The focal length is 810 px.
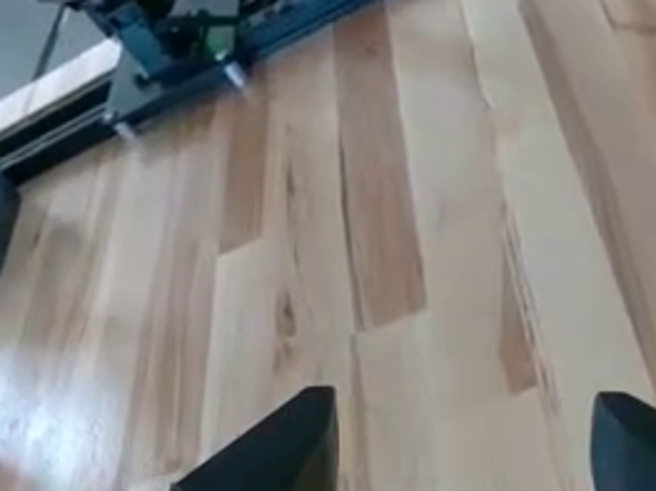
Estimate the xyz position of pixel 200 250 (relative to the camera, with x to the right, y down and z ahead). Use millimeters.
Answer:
(-79, 4, 522)

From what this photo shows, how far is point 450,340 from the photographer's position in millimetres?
367

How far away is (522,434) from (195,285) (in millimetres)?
248

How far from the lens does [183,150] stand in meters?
0.62

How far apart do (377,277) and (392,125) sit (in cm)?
12.1

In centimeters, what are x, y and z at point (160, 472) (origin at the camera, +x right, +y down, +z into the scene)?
(-8.4, 11.5, 41.3)

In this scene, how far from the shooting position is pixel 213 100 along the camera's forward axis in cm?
64.0

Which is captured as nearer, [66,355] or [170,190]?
[66,355]

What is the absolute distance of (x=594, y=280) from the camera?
34.4cm

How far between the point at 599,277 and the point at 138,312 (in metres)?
0.29

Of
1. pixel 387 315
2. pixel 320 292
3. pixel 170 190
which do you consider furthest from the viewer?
pixel 170 190

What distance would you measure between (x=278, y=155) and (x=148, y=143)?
156mm

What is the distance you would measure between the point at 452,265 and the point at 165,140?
32.0cm

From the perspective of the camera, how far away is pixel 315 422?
0.09 m

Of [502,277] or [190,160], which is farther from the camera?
[190,160]

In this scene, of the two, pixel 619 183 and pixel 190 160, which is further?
pixel 190 160

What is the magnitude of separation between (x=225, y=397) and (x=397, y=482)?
12.2 cm

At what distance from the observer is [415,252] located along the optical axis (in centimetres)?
41.6

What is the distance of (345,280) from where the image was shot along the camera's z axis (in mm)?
430

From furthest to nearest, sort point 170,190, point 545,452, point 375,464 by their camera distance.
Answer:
point 170,190 → point 375,464 → point 545,452

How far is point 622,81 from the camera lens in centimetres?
41.5

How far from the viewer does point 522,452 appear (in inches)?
12.22

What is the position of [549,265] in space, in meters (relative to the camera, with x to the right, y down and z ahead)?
(0.102, 0.009, 0.363)
